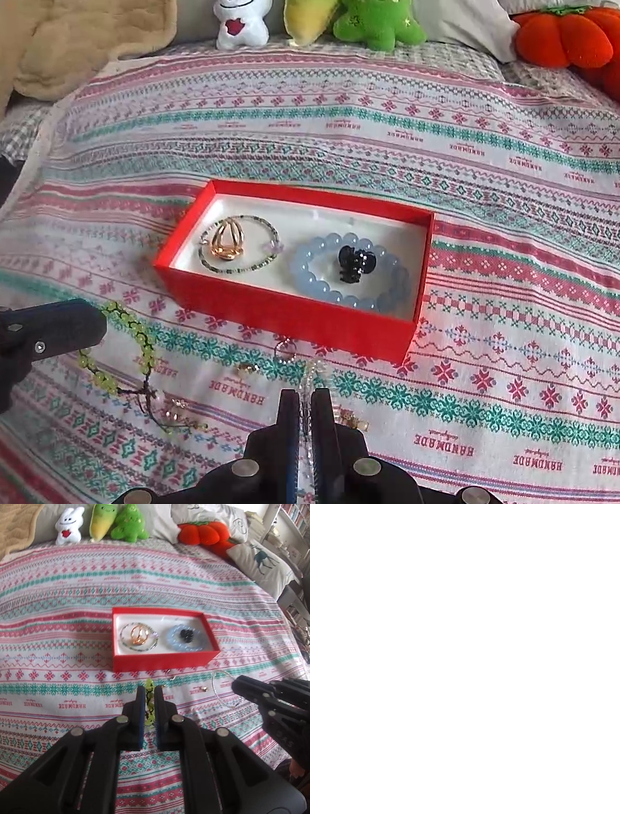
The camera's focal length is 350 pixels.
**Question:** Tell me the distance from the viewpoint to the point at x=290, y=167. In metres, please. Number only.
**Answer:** 0.339

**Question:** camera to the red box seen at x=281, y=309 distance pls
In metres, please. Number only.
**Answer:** 0.214

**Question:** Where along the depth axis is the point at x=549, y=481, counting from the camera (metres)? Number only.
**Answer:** 0.151

